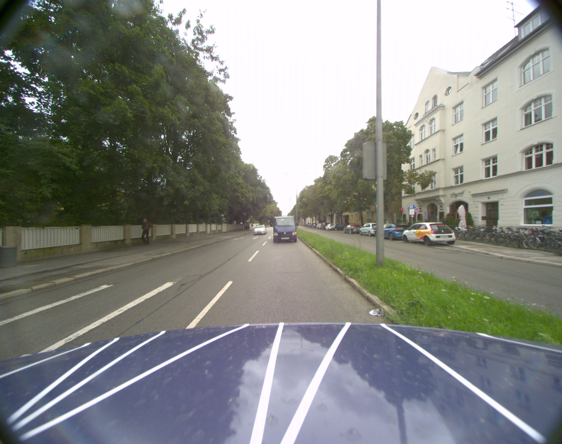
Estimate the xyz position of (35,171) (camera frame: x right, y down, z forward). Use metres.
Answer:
(-9.20, -1.97, 7.38)

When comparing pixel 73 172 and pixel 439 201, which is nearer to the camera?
pixel 73 172

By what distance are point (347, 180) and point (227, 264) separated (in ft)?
81.0

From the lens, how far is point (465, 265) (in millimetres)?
7719

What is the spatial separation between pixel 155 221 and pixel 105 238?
4.63 metres

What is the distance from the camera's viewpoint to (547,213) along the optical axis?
17029 mm

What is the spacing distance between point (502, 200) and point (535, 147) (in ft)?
14.6

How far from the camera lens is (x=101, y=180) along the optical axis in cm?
1217

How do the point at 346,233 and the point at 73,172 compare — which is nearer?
the point at 73,172

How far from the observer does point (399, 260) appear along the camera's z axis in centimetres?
855

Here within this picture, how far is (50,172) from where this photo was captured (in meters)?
8.13

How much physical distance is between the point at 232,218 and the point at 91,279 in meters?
38.1

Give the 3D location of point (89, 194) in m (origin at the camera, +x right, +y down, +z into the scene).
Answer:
(-10.10, -1.57, 10.37)

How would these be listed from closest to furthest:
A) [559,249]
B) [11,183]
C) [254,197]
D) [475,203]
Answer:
[11,183] < [559,249] < [475,203] < [254,197]

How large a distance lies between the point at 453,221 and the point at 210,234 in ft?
95.8

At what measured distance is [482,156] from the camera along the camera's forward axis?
63.3 feet

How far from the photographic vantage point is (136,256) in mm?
10775

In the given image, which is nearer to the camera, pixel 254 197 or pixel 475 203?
pixel 475 203

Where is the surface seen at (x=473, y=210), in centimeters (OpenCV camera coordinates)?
(1968, -139, 2030)

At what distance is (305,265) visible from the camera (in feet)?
25.7

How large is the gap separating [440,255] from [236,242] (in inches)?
594

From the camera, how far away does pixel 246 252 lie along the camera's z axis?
38.2 feet

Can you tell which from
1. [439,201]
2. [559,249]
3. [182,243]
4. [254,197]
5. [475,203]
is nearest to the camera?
[559,249]
